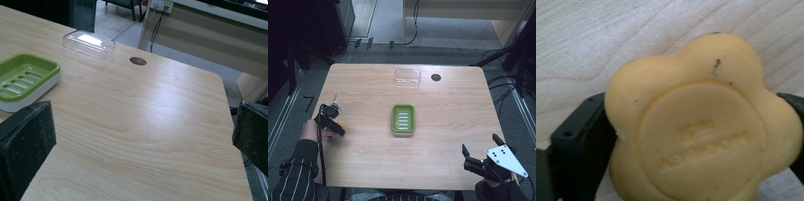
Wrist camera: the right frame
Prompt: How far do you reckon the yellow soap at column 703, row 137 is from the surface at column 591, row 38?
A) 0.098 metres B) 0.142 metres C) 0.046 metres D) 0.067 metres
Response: D)

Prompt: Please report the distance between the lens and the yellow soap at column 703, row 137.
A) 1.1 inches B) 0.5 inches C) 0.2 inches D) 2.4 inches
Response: D)

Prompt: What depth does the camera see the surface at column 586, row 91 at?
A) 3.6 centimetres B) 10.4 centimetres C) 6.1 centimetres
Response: B)

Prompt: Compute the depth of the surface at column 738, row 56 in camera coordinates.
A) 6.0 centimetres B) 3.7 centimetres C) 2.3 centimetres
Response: A)

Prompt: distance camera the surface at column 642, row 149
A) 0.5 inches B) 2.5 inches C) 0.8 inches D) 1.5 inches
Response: B)

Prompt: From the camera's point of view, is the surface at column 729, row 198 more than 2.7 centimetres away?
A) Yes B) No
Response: A)

